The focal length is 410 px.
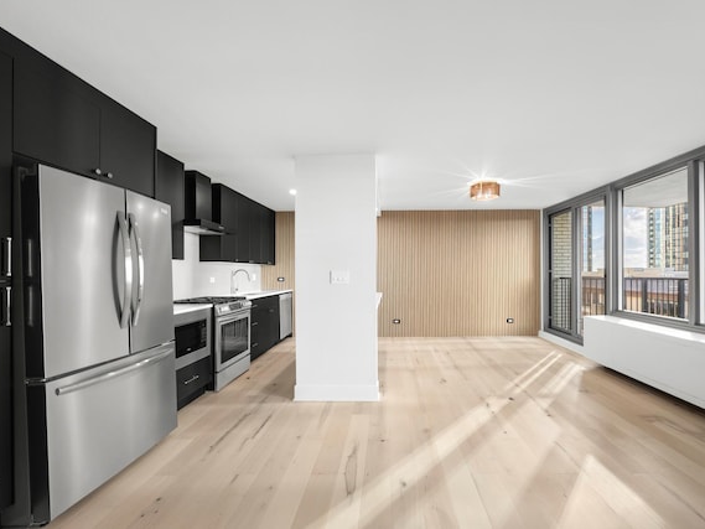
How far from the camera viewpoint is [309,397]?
3935 mm

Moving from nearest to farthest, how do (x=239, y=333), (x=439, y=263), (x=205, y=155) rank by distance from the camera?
(x=205, y=155), (x=239, y=333), (x=439, y=263)

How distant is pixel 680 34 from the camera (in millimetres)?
2043

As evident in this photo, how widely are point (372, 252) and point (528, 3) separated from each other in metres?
2.43

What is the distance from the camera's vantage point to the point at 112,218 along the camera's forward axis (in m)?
2.34

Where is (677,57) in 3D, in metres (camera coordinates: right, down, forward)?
(1.72, -1.10, 2.26)

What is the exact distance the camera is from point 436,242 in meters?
7.73

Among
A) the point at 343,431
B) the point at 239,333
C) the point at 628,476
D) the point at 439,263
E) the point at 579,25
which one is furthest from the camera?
the point at 439,263

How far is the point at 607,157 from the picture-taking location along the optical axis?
4282mm

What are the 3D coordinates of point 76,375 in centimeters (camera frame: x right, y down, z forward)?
(-142, 57, 208)

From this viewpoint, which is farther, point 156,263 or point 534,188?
point 534,188

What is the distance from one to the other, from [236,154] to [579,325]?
226 inches

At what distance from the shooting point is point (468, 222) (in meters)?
7.74

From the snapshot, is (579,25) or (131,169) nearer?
(579,25)

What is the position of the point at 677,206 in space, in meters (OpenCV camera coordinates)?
(3.45, -0.62, 4.53)

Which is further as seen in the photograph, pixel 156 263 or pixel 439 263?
pixel 439 263

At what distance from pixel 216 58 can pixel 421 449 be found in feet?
9.08

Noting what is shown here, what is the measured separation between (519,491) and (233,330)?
3.22m

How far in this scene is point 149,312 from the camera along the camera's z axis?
268cm

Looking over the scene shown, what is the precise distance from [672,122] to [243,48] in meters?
3.24

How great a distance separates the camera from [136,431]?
2538 millimetres

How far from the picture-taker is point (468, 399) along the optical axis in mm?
3997

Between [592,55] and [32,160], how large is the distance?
2.92m
